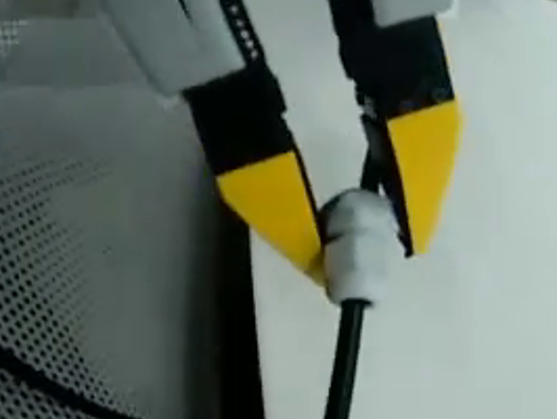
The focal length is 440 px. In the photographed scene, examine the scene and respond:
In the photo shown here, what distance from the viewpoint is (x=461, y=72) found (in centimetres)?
36.6

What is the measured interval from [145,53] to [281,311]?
0.523ft

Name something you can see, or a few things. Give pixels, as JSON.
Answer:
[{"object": "black cable", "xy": [336, 382]}]

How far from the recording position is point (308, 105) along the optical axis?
31.2 centimetres

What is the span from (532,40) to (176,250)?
467 mm

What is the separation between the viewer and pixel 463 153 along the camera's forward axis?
0.991 feet

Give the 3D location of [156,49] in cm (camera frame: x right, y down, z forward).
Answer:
(-2.7, -3.5, 8.9)

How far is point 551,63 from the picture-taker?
0.412m

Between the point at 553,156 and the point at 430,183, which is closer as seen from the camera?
the point at 430,183

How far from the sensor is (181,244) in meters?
0.236

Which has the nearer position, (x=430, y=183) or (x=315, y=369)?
(x=430, y=183)

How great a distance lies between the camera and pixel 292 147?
0.103 m

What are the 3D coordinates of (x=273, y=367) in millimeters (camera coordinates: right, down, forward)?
(-3, 75, 203)

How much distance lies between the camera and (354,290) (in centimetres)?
10.3

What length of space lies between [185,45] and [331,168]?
19.7cm

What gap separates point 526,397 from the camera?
0.656ft

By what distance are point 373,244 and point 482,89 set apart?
1.036 ft

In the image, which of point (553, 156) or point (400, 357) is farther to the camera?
point (553, 156)
